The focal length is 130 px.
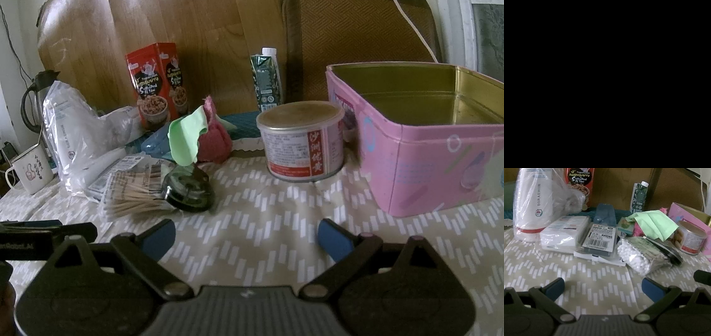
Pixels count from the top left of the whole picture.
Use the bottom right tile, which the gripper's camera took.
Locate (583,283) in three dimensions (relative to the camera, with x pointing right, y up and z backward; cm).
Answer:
(-3.0, -3.9, -15.7)

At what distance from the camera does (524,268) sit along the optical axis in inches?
6.13

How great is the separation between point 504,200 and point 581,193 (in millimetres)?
354

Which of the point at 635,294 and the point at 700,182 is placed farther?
the point at 700,182

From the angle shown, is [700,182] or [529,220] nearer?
[529,220]

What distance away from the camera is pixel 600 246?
0.619ft

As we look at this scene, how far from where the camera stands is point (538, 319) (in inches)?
2.12

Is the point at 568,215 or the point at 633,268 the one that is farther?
the point at 568,215

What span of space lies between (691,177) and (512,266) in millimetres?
726

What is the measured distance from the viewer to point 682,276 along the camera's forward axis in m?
0.19

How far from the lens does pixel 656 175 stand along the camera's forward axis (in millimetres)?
440

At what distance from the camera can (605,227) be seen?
23.7 cm

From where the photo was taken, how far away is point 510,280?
13.4cm

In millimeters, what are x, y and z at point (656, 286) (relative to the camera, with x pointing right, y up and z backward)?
(42, -30, -104)

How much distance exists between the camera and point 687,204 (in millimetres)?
518

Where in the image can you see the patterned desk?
[532,268]

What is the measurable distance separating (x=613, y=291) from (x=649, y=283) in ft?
0.17

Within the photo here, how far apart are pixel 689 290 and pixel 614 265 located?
0.421ft

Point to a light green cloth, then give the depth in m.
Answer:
(653,221), 0.235 m
